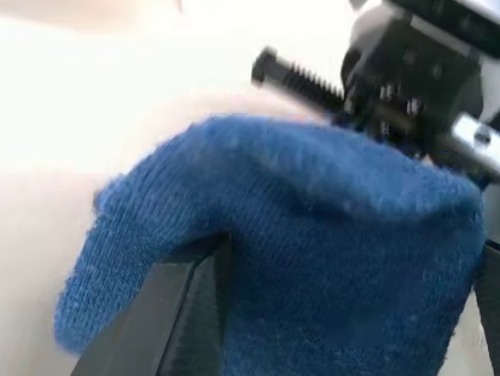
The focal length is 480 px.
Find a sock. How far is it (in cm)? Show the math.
Position in the image: (306, 273)
Edge pixels: (95, 198), (450, 335)
Size in the image = √((450 − 95)² + (335 − 198)²) = 381 px
Physical size ≈ 8.1 cm
Distance from the camera = focal length × physical size / size in the image = 480 × 8.1 / 381 = 10.2 cm
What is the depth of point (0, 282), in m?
0.135
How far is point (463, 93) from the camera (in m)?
0.163
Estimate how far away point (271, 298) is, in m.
0.100
